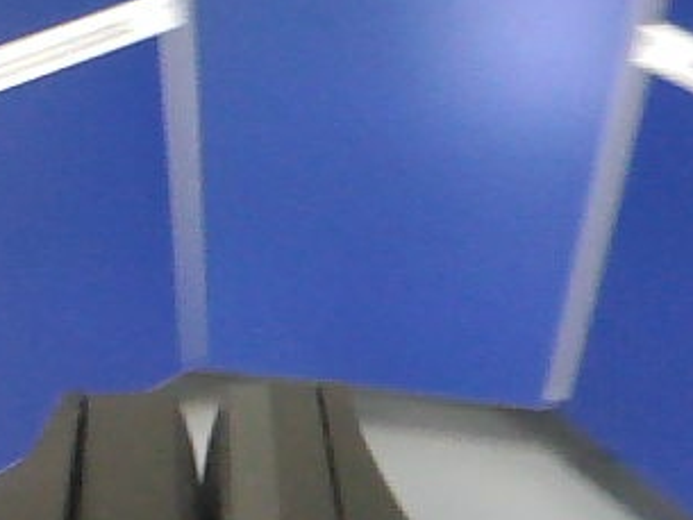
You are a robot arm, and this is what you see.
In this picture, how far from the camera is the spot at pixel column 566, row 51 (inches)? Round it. Approximately 37 inches.
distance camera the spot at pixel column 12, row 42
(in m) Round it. Approximately 0.80 metres.
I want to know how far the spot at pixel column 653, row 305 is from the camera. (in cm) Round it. Approximately 107 centimetres.
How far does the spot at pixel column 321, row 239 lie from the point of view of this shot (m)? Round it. Approximately 1.09 metres.
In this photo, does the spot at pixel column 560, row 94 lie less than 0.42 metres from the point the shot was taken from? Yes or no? No.
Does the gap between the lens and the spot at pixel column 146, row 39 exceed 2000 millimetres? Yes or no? No.
